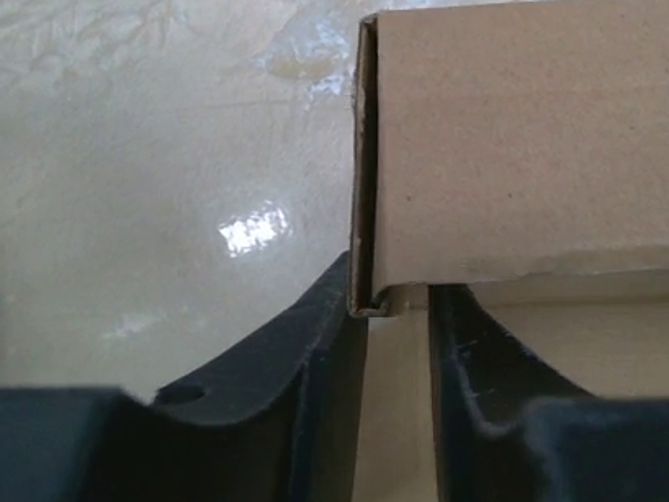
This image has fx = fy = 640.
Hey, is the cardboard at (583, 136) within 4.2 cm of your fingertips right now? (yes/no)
no
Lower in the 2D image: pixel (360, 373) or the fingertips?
pixel (360, 373)
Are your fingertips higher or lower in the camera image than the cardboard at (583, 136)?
lower
